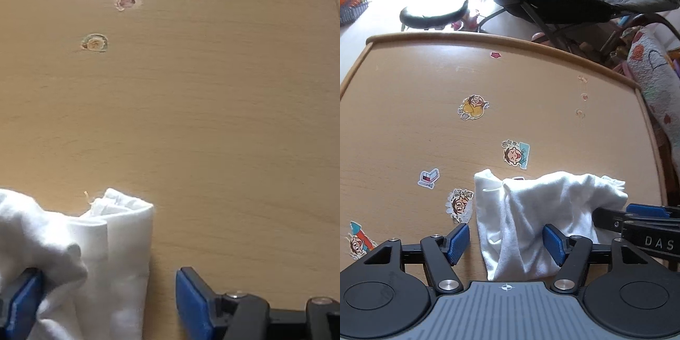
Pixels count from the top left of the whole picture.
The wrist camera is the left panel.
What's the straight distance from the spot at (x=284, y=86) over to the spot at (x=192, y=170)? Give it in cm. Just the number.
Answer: 7.0
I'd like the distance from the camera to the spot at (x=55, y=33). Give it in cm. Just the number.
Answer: 21.1
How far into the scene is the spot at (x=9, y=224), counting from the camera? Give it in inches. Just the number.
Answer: 5.1
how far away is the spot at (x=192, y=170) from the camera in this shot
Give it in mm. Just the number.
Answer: 185
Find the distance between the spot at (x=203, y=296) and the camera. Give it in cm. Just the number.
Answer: 10.6
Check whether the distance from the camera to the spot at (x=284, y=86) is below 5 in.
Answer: No.
